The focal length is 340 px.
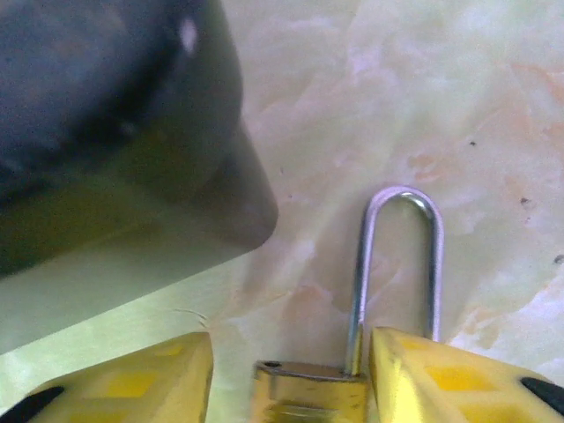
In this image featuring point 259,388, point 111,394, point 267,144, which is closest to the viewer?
point 111,394

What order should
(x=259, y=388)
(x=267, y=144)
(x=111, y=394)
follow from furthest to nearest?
(x=267, y=144) → (x=259, y=388) → (x=111, y=394)

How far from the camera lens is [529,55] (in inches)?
4.32

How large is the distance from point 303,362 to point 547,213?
0.275 ft

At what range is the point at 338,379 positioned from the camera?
0.290 ft

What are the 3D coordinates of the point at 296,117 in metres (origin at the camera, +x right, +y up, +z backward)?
(0.004, 0.031, -0.112)

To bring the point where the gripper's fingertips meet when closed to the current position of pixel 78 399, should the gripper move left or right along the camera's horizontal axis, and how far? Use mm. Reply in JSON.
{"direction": "left", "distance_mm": 38}

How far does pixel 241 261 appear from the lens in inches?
4.11

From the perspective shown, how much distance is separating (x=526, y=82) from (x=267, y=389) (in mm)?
121

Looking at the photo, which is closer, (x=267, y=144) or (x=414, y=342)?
(x=414, y=342)

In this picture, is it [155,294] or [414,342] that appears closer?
[414,342]

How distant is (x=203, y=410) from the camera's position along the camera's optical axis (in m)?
0.086

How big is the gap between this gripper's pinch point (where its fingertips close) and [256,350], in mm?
12

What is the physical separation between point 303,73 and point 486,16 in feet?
0.210

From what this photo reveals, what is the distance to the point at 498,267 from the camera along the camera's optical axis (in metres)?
0.098

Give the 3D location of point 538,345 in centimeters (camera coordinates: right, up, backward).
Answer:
(7.0, -3.7, -9.4)

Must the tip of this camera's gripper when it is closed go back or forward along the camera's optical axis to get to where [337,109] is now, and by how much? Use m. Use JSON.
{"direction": "forward", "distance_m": 0.018}

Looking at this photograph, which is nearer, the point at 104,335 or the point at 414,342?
the point at 414,342

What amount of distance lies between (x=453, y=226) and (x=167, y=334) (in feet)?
0.299

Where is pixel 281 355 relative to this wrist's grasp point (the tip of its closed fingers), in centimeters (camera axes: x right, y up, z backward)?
(-0.3, -0.5, -0.6)

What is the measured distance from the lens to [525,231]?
0.327ft

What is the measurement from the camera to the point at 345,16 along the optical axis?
11.7 centimetres

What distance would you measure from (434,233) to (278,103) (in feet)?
0.209

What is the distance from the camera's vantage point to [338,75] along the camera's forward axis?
11.3cm

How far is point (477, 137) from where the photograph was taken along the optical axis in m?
0.106

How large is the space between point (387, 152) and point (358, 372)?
6.6 cm

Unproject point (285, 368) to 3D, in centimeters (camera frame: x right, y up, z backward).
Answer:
(0.0, -4.2, -9.2)
